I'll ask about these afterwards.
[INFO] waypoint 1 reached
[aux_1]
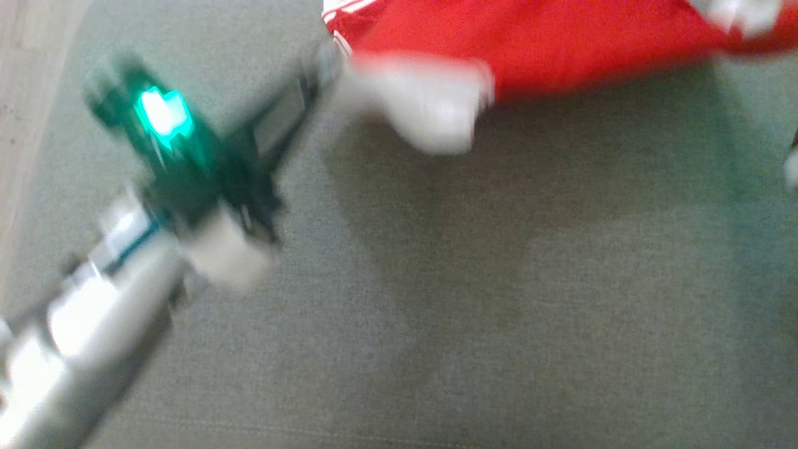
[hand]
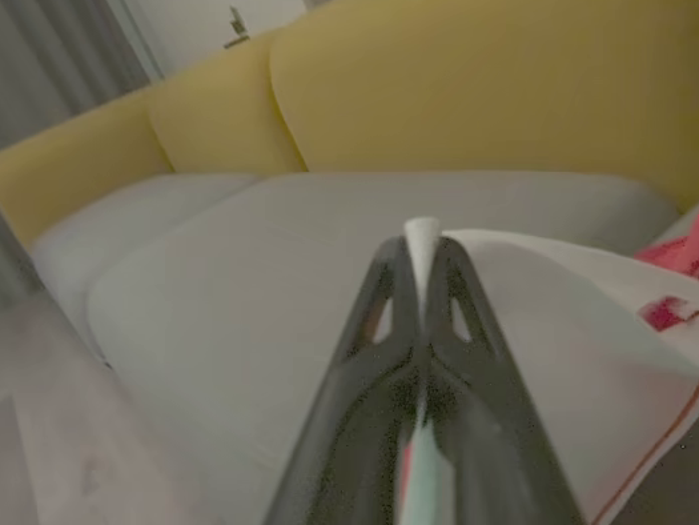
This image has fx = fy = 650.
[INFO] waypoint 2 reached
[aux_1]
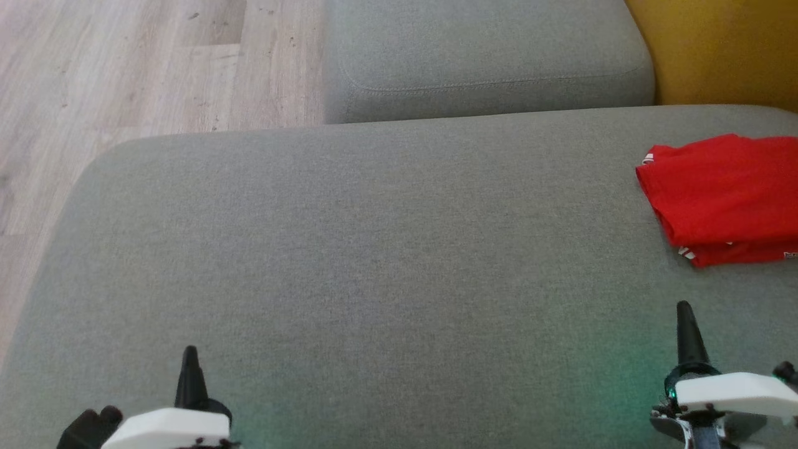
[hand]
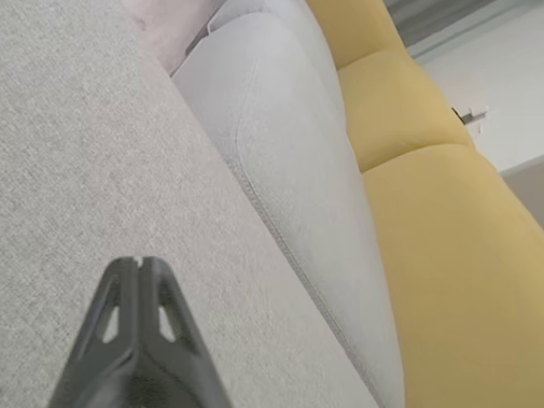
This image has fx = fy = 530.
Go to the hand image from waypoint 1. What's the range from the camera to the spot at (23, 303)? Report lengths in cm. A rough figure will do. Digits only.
326
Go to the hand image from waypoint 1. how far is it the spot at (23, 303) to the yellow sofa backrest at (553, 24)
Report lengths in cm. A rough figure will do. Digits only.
309
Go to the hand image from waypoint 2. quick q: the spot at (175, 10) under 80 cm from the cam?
no
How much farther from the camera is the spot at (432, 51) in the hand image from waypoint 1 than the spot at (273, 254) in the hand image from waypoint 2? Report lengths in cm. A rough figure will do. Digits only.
58
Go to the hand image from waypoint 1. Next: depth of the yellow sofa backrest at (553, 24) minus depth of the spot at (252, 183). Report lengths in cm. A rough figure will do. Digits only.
-88
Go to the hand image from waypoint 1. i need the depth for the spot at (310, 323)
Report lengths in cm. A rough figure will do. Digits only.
71
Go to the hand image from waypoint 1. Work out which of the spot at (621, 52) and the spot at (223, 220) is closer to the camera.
spot at (621, 52)
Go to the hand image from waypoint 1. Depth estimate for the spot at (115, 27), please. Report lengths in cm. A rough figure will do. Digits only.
346
